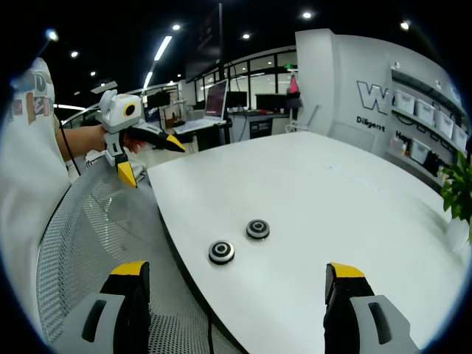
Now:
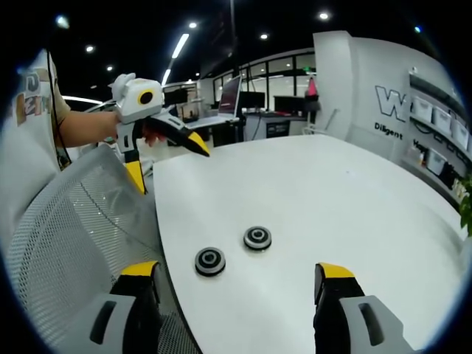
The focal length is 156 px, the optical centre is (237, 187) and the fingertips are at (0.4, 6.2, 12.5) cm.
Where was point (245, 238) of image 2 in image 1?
[247, 229]
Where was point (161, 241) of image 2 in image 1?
[171, 237]
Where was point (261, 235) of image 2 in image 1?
[261, 226]
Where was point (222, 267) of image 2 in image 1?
[232, 256]
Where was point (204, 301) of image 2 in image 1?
[221, 286]
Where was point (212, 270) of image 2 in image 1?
[224, 258]
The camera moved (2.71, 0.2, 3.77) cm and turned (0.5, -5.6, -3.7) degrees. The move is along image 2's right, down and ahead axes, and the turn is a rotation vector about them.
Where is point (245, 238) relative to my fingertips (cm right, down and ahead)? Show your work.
Same point in image 1: (247, 229)
Lens distortion: small
With the camera's turn undone = (247, 229) rotated by (-0.5, 5.6, 3.7) degrees = (260, 232)
Shift in x = 260 − 245 = 15 px
Pixels from centre = 260 − 237 = 23 px
Depth = (focal length × move right − pixels from centre × move ahead) / shift = (156 × 2.71 − 23 × 3.77) / 15 = (422.76 − 86.71) / 15 = 336.05 / 15 = 22.4 cm
Right of the camera ≈ 1.1 cm
Down from the camera ≈ 7.7 cm
From the fingertips = (right, down, depth) − fingertips = (1.1, 7.7, 22.4) − (0.4, 6.2, 12.5) = (0.7, 1.5, 9.9) cm
Between the fingers? no
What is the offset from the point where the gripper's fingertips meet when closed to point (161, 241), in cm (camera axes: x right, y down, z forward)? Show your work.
Same point in image 1: (171, 237)
Lens distortion: too large to triangulate
Depth by eye ≈ 23.5 cm
Right of the camera ≈ -13.1 cm
Down from the camera ≈ 9.4 cm
From the fingertips = (right, down, depth) − fingertips = (-13.1, 9.4, 23.5) − (0.4, 6.2, 12.5) = (-13.5, 3.2, 11.0) cm
Between the fingers? no
